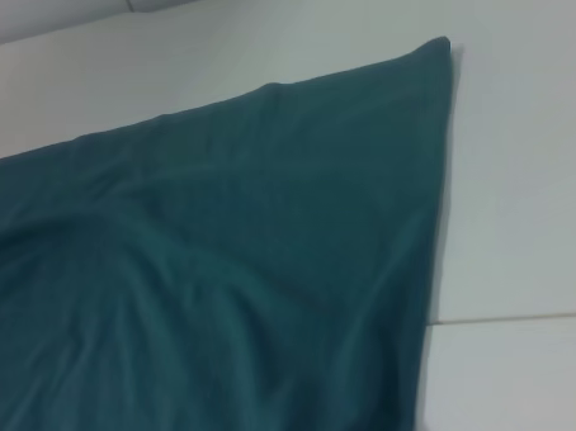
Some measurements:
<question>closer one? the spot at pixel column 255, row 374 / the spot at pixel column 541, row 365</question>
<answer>The spot at pixel column 541, row 365</answer>
